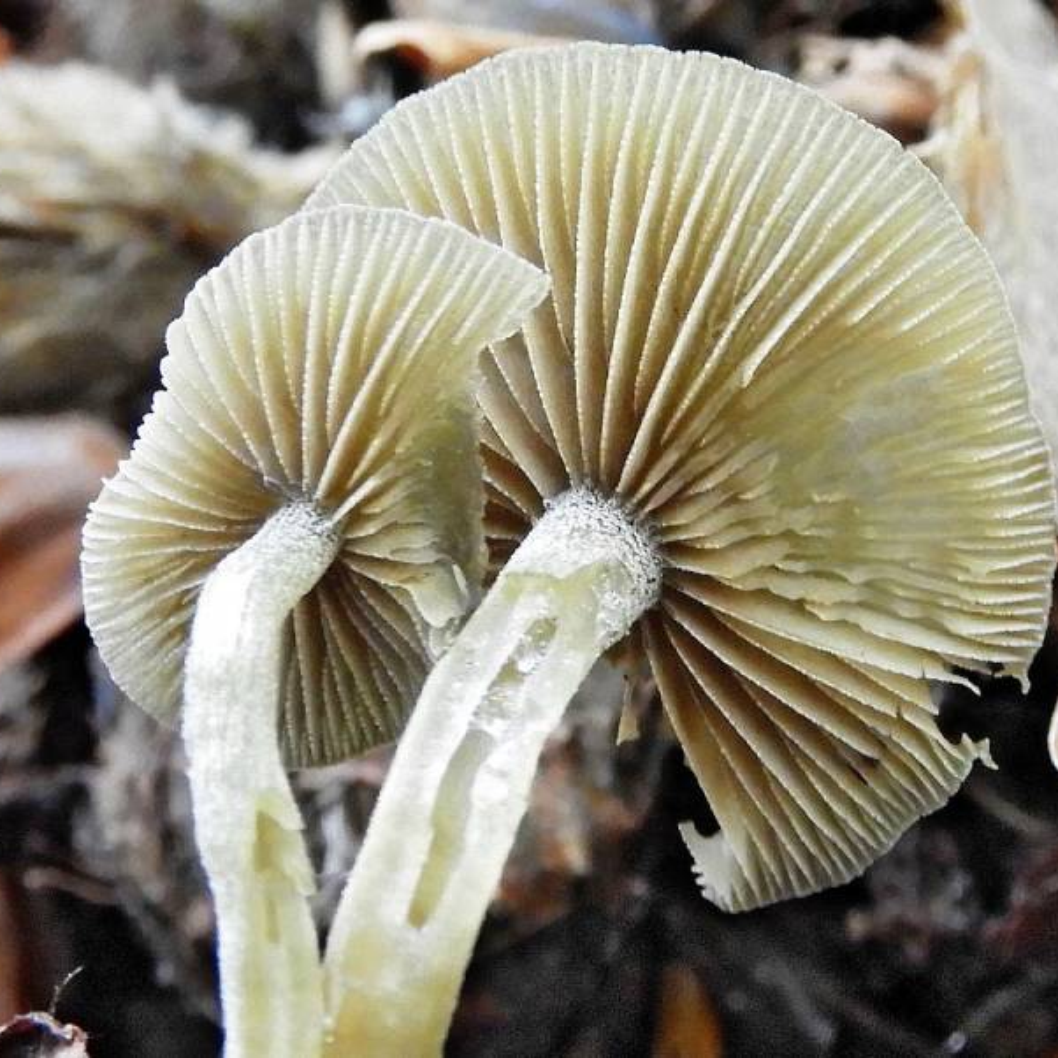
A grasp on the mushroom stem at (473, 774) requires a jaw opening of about 0.6 cm.
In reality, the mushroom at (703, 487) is 3.4 cm wide.
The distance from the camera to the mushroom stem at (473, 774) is 9.1 cm.
